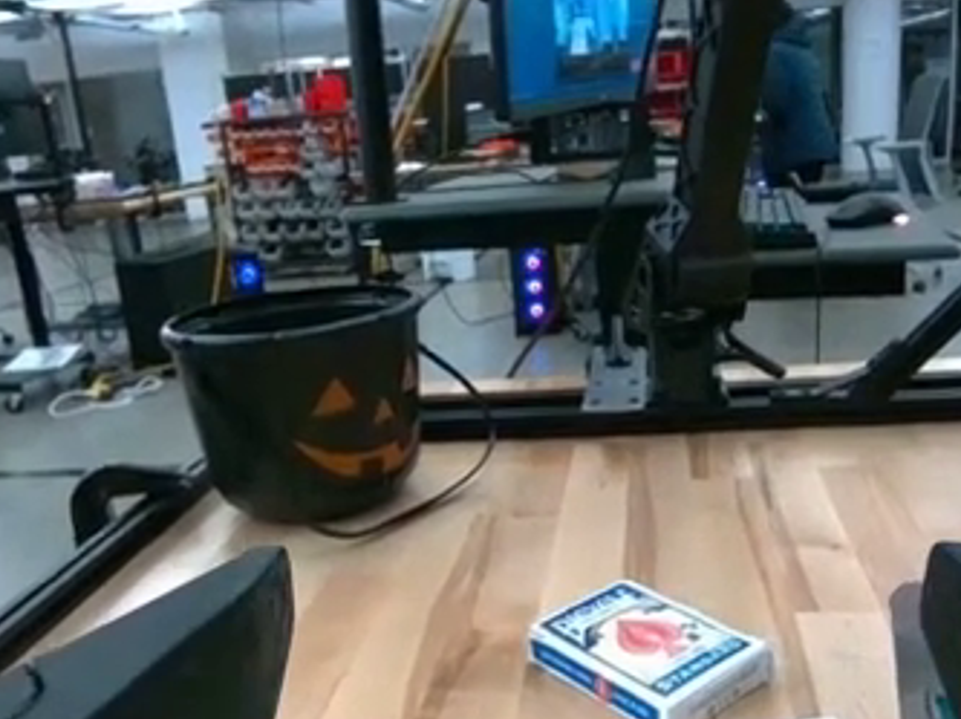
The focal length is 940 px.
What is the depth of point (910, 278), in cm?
115.8
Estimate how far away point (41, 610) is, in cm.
51.6
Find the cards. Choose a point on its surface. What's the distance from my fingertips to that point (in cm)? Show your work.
Where the fingertips would meet: pixel (614, 581), depth ≈ 11.0 cm
Cards: pixel (647, 656), depth ≈ 41.3 cm
Ahead = object depth − fingertip depth = 41.3 − 11.0 = 30.3 cm
Right of the fingertips ≈ 4.3 cm
Down from the fingertips ≈ 8.6 cm
Total distance = √(ahead² + right² + down²) = √(30.3² + 4.3² + 8.6²) = 31.8 cm
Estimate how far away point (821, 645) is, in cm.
44.4
